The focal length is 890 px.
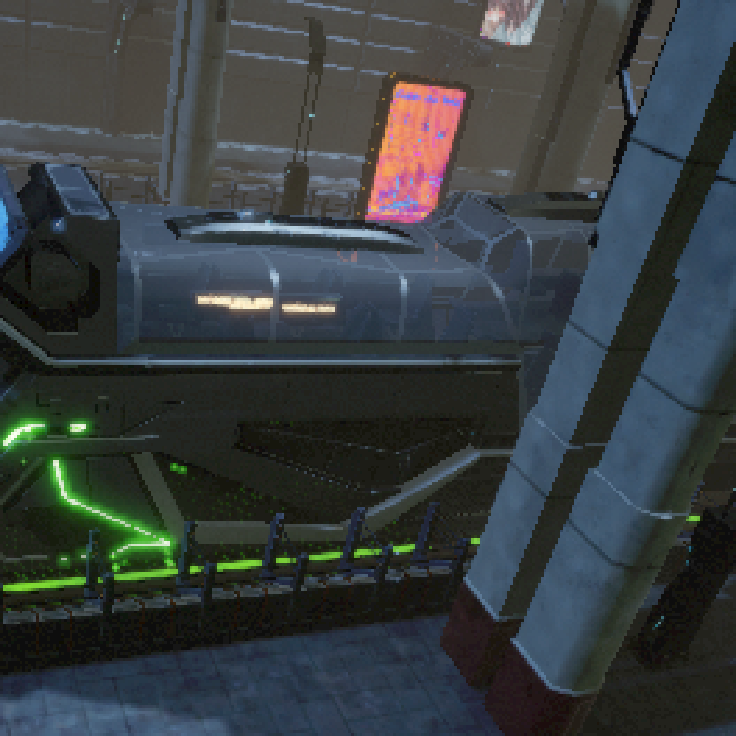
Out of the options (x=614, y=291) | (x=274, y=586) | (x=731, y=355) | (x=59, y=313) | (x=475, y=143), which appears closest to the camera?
(x=731, y=355)

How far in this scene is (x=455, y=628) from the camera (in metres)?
11.3

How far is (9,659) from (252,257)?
15.8m

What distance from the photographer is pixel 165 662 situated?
10260 millimetres

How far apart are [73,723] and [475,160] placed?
34371mm

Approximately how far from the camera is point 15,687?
9.36 m

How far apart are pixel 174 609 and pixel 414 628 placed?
3490 millimetres

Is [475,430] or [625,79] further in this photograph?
[475,430]

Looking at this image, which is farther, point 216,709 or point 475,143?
point 475,143

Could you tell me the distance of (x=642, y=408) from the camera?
346 inches

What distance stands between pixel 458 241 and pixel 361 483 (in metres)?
16.8

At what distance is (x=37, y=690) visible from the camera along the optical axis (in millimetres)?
9405

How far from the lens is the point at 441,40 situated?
3579 centimetres

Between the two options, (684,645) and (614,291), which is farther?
(684,645)

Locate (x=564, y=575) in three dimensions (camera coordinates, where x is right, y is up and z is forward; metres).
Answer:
(2.09, -2.29, 9.57)

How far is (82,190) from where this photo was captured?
33.9 feet

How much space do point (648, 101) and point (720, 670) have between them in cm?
811

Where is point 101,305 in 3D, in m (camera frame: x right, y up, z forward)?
(-2.95, 0.63, 9.83)

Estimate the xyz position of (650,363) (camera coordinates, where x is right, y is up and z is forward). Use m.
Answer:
(2.62, -0.04, 8.73)

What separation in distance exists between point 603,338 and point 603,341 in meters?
0.03

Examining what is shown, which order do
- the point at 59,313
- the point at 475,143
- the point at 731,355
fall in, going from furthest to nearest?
1. the point at 475,143
2. the point at 59,313
3. the point at 731,355

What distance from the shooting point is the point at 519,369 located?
12814 millimetres

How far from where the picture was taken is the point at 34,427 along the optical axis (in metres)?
9.85
